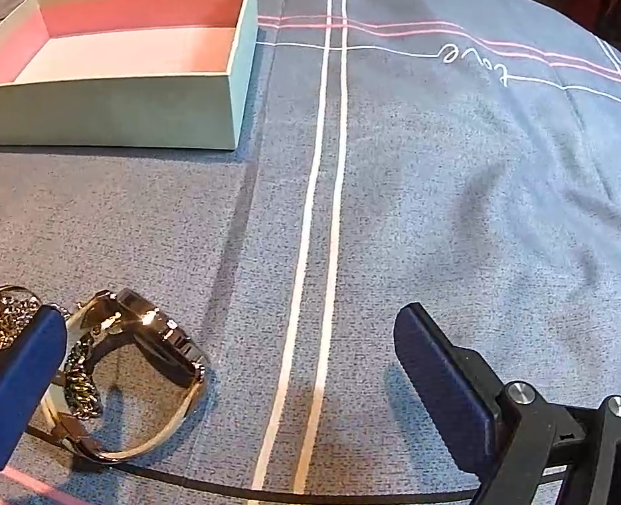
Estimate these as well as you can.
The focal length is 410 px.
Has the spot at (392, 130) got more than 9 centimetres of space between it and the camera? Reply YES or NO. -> YES
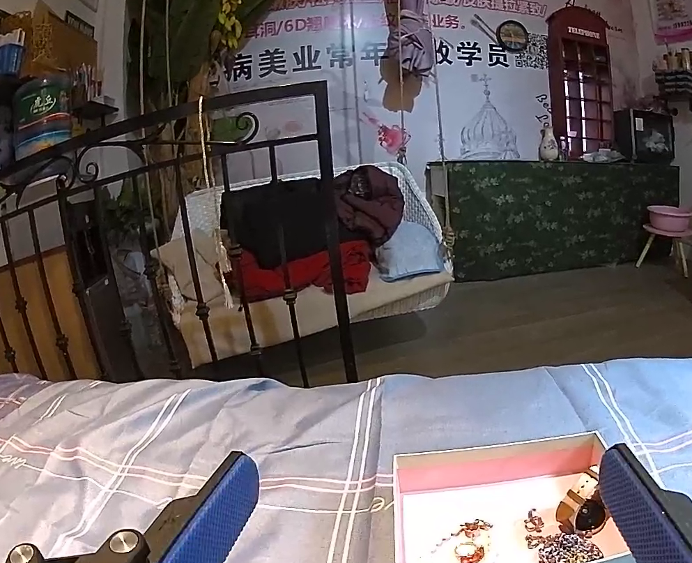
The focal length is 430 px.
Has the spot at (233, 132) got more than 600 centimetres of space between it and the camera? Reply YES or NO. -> NO
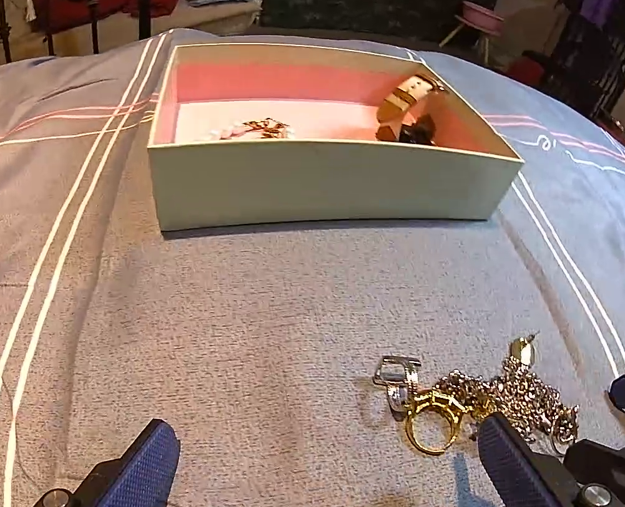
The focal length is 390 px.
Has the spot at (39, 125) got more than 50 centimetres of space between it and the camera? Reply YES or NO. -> NO
